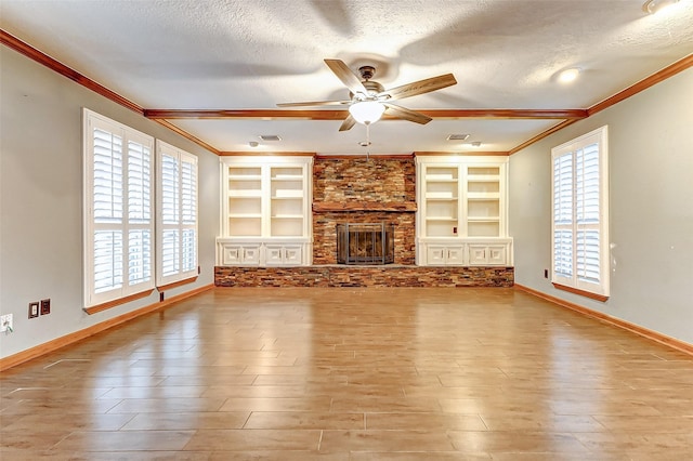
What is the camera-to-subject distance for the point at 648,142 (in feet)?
11.1

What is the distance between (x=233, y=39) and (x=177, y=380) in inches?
98.9

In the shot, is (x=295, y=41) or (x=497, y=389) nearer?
(x=497, y=389)

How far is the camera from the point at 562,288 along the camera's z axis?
15.6 feet

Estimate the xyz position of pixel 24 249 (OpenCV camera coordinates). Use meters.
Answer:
(-2.55, 0.15, 2.81)

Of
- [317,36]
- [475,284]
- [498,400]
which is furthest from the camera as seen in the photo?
[475,284]

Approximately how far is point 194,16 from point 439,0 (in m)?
1.63

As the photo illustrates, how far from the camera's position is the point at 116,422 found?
6.27ft

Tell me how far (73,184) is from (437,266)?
5.42m

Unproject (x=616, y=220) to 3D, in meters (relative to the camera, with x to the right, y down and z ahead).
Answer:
(2.90, -0.11, 3.80)

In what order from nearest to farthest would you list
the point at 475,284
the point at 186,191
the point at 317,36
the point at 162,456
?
the point at 162,456
the point at 317,36
the point at 186,191
the point at 475,284

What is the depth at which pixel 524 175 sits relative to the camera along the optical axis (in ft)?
19.7

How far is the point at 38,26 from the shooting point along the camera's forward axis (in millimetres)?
2521

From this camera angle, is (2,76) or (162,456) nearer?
(162,456)

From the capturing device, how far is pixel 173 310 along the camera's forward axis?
15.1 ft

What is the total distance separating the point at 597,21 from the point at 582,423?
2.59 metres

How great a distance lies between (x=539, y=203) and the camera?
546 centimetres

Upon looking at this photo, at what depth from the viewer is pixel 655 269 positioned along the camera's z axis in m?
3.32

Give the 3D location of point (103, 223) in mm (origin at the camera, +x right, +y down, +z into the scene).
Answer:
(-2456, -71, 3580)

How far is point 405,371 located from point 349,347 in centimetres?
66

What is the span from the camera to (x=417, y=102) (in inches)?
157

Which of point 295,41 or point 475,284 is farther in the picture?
point 475,284

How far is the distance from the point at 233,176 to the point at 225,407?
533 centimetres
